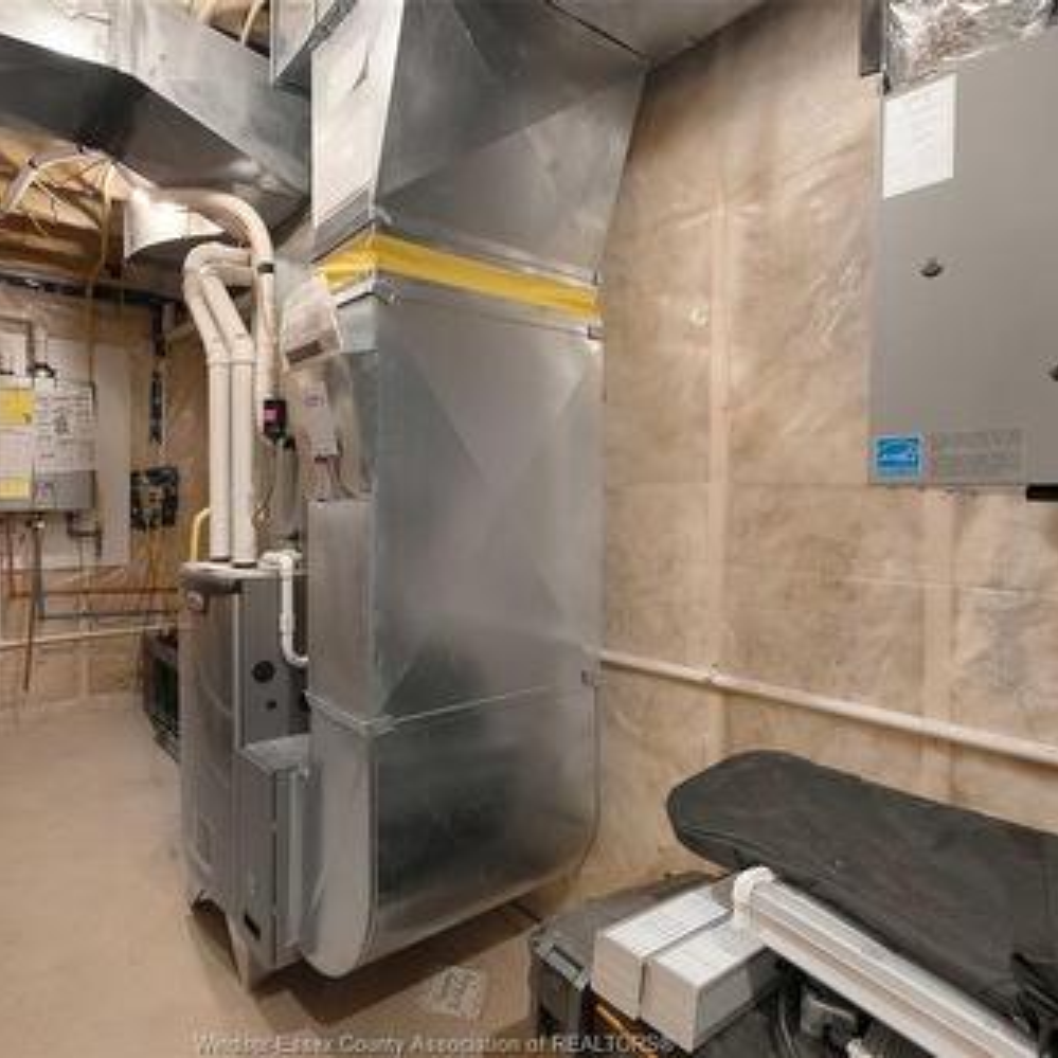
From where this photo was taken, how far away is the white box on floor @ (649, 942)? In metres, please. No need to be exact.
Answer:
Depth: 1.32 m.
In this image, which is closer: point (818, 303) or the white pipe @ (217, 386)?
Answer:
Point (818, 303) sits closer.
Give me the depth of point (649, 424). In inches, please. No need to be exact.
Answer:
It's about 76 in away.
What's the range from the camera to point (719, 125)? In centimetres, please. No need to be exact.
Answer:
Its depth is about 179 cm.
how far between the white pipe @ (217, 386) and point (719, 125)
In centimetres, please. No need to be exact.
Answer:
Roughly 128 cm in a straight line.
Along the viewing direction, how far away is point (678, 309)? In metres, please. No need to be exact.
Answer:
About 1.87 m from the camera.
